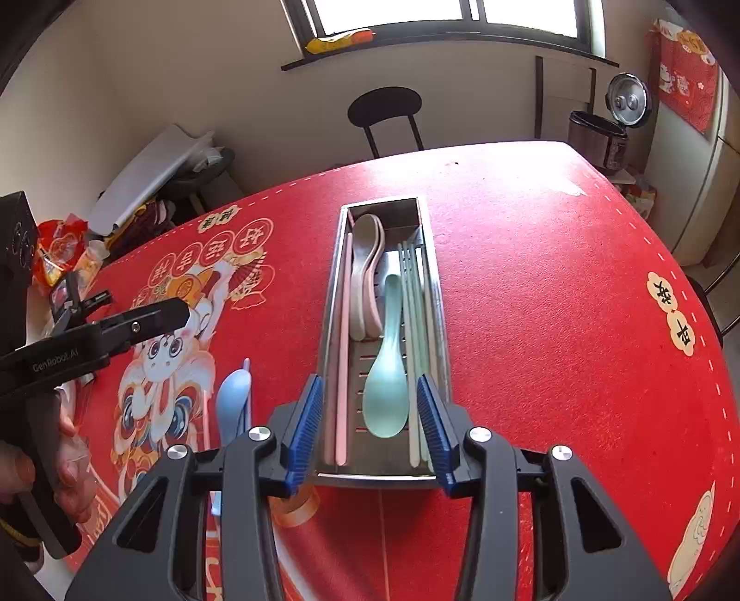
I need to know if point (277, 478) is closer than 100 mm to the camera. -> Yes.
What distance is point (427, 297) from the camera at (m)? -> Looks like 0.266 m.
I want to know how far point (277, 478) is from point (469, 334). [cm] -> Around 21.1 cm.
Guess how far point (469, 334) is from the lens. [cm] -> Around 24.1 cm.
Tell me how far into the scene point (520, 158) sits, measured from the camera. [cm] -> Roughly 38.7 cm.
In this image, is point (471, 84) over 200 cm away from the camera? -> No.
